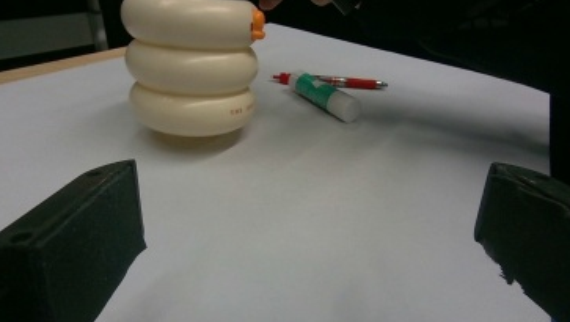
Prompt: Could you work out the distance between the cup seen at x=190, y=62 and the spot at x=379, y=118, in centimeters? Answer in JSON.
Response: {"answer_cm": 22.0}

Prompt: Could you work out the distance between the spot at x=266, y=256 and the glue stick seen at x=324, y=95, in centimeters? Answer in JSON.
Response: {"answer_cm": 21.3}

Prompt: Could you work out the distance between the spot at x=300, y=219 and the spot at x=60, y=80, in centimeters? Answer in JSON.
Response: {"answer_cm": 32.7}

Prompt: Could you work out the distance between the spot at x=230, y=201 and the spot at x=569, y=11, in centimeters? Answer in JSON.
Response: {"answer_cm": 29.7}

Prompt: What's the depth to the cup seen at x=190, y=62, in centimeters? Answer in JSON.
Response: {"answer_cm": 23.3}

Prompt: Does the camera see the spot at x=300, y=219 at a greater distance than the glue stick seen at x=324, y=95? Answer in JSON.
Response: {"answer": false}

